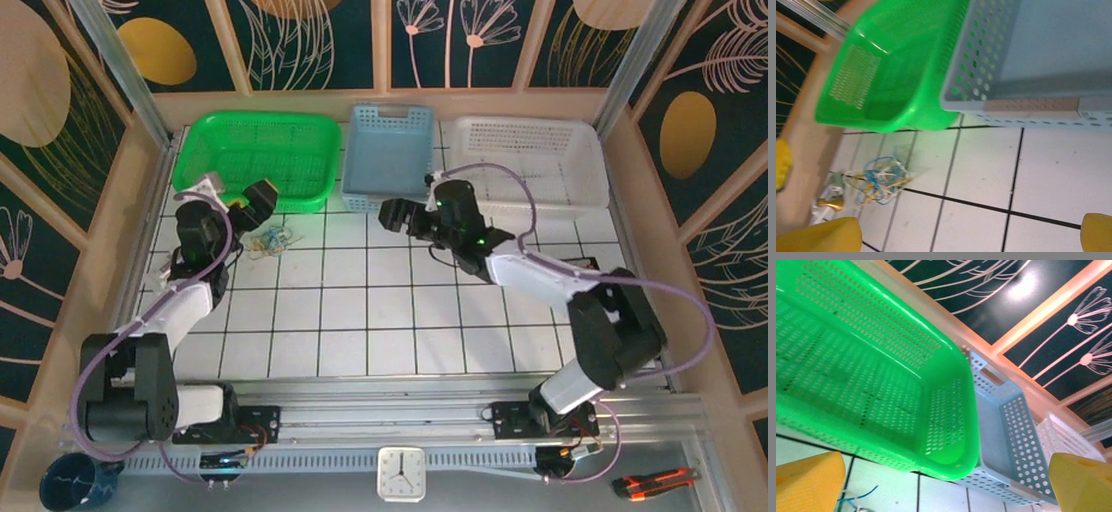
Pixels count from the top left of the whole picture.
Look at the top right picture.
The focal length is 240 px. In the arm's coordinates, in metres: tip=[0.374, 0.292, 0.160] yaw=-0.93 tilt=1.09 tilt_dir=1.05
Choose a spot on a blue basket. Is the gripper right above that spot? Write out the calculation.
Blue basket: at (979, 60)
Going straight down, the gripper lands at: (1081, 246)
Offset right in the image ≈ -0.055 m
Offset up in the image ≈ 0.207 m
Image right, in the arm's axes = (cos(yaw), sin(yaw)) = (cos(-0.93), sin(-0.93)) = (0.598, -0.802)
Image up, in the arm's axes = (-sin(yaw), cos(yaw)) = (0.802, 0.598)
Move = offset right * image right + offset up * image up = -0.055 * (0.598, -0.802) + 0.207 * (0.802, 0.598) = (0.133, 0.168) m
Target = tip + move = (0.374, 0.292) + (0.133, 0.168) = (0.507, 0.460) m
Length of the move = sqrt(0.133^2 + 0.168^2) = 0.214 m
Lined up (within 0.02 m)? 0.214 >= 0.02, so no
